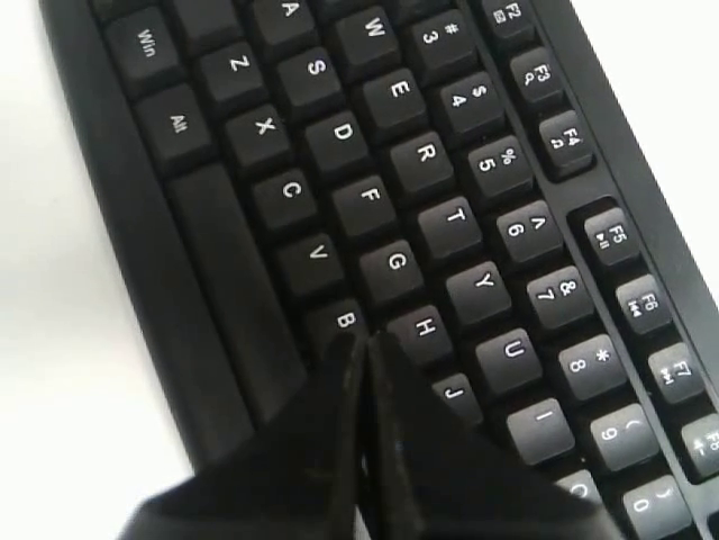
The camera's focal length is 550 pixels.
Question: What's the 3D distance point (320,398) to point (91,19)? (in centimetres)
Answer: 13.1 cm

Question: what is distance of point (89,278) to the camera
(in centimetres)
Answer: 16.3 cm

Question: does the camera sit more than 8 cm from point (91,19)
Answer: Yes

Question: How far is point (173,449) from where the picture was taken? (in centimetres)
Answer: 15.8 cm

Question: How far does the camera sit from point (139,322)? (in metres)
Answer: 0.154 m

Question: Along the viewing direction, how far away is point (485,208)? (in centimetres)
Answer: 14.9 cm

